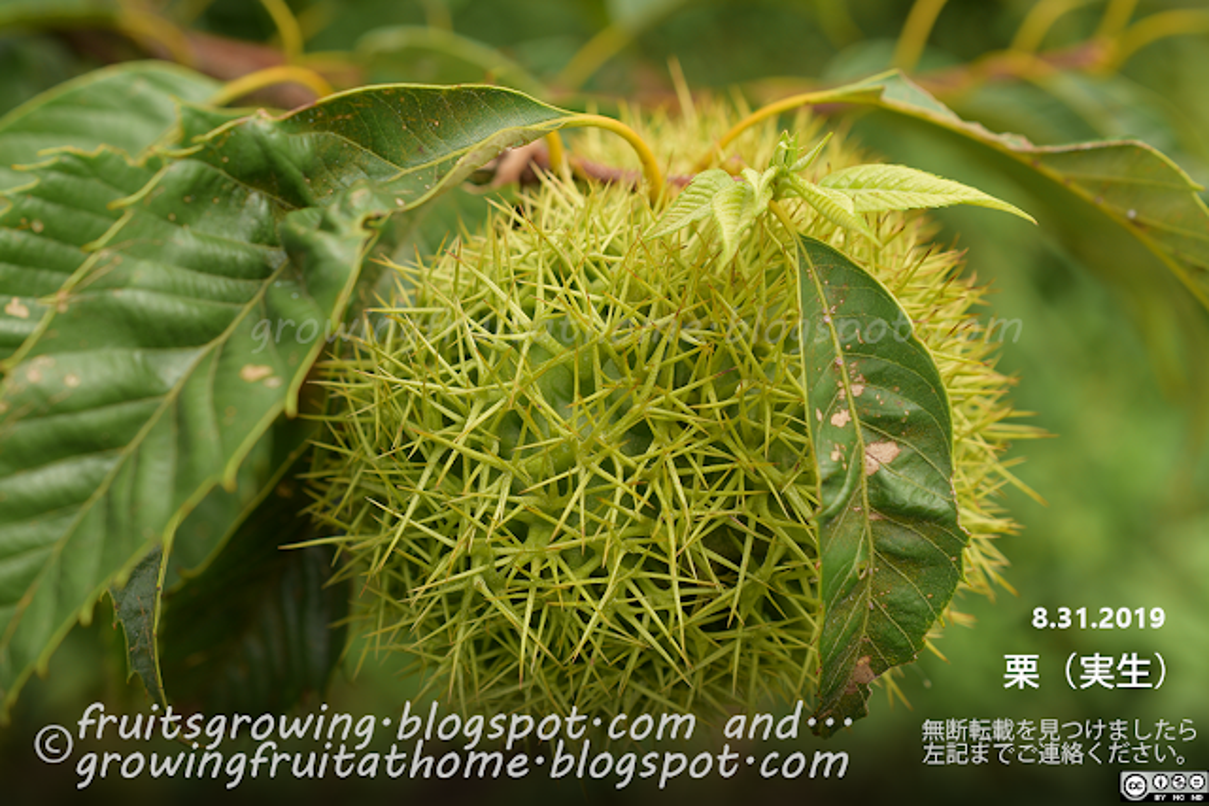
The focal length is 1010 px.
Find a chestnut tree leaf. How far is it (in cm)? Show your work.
Position in the image: (875, 478)
Edges: (860, 267), (864, 712)
Span in pixels = sqrt((864 - 860)^2 + (712 - 267)^2) = 445 px
Physical span ≈ 5.4 cm
Depth = focal length * physical span / span in pixels = 1010 * 5.4 / 445 = 12.3 cm
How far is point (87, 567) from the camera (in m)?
0.104
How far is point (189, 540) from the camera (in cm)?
18.5
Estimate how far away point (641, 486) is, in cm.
12.8
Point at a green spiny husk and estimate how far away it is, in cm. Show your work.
Position in the image: (618, 450)
Edges: (340, 546), (981, 331)
Span in pixels = sqrt((981 - 340)^2 + (546 - 331)^2) = 676 px
Physical span ≈ 8.8 cm
Depth = focal length * physical span / span in pixels = 1010 * 8.8 / 676 = 13.1 cm
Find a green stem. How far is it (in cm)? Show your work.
Position in the image: (633, 142)
Edges: (575, 116), (662, 180)
Span in pixels = sqrt((662 - 575)^2 + (180 - 116)^2) = 108 px
Physical span ≈ 1.5 cm
Depth = focal length * physical span / span in pixels = 1010 * 1.5 / 108 = 14.0 cm
